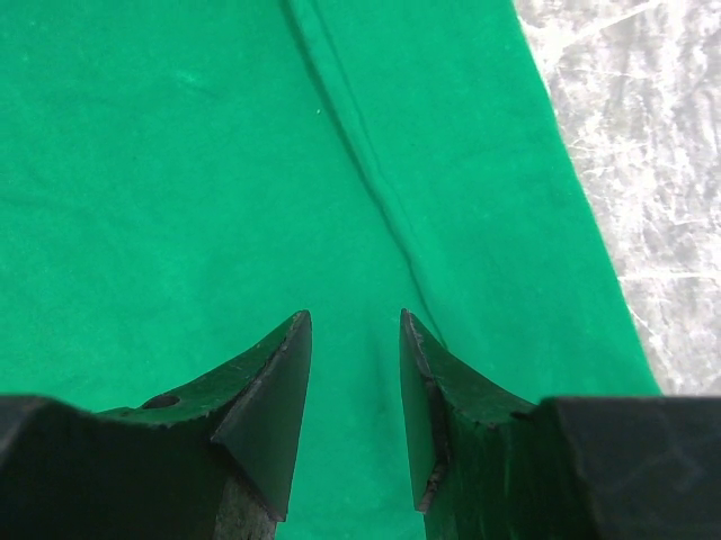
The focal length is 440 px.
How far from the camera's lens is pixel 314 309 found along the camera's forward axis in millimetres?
233

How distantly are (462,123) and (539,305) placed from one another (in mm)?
108

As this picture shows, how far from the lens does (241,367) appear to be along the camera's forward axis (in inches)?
3.80

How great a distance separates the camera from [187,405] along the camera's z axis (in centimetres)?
7.2

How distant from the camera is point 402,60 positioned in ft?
0.692

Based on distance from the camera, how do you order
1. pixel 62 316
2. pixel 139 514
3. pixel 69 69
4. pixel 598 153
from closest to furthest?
1. pixel 139 514
2. pixel 69 69
3. pixel 62 316
4. pixel 598 153

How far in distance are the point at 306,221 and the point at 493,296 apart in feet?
0.358

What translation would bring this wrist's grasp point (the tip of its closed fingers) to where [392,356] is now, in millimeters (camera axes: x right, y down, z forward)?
(18, 30, 95)

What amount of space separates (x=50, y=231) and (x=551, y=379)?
0.275 metres

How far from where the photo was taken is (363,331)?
0.784 feet

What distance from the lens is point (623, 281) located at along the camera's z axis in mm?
258

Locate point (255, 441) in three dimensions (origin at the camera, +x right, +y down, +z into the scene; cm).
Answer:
(-2.1, 3.2, 8.1)

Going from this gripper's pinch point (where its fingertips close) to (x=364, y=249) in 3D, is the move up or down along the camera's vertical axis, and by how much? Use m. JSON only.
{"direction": "up", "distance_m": 0.028}

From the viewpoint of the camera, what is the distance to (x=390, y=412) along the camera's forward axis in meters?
0.251

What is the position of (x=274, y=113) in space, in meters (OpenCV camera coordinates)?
(-0.045, -0.073, 0.209)

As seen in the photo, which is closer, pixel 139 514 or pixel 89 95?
pixel 139 514

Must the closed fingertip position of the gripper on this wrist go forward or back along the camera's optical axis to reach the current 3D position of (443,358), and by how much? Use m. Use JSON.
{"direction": "back", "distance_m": 0.047}

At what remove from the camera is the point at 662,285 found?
263mm

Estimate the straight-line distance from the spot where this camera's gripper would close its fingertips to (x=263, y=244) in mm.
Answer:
92

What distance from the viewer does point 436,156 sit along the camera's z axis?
22.3cm

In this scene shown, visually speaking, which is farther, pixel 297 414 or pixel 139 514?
pixel 297 414

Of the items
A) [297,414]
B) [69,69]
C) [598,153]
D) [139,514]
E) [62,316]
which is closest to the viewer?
[139,514]

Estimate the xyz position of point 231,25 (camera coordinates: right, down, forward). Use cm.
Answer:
(-6.2, -11.0, 19.9)

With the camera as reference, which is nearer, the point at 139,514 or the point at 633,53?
the point at 139,514

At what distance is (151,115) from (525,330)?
221 millimetres

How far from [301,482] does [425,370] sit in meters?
0.196

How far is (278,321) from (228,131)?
0.097 meters
